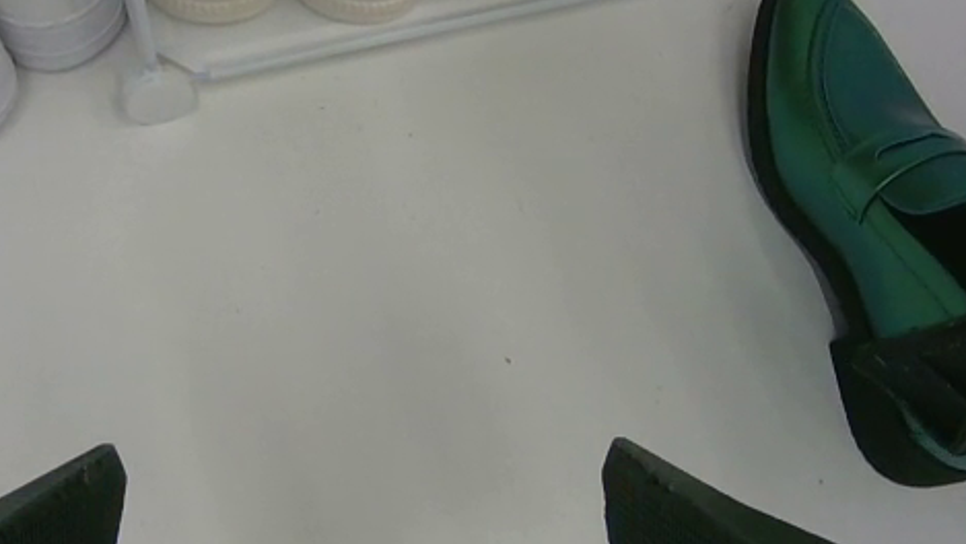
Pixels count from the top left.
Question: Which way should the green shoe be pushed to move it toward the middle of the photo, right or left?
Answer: left

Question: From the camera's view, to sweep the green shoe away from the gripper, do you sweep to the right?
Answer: yes

